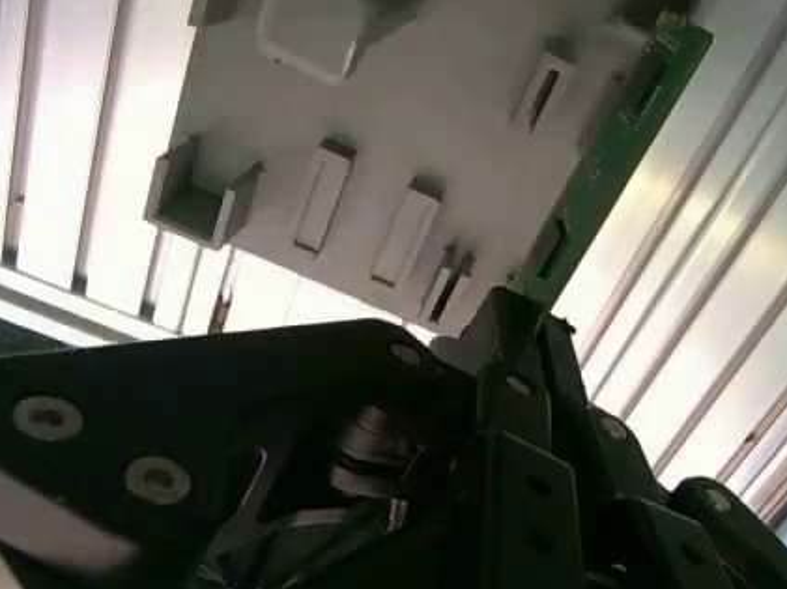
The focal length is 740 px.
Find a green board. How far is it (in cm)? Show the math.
Pixel: (670, 58)
Opposite edges: (533, 297), (689, 24)
Span in pixels = sqrt((689 - 533)^2 + (297 - 24)^2) = 314 px
Actual span: about 6.7 cm
Depth = focal length * actual span / span in pixels = 740 * 6.7 / 314 = 15.8 cm
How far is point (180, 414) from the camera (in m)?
0.084
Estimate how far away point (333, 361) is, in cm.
10.7
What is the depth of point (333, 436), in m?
0.111
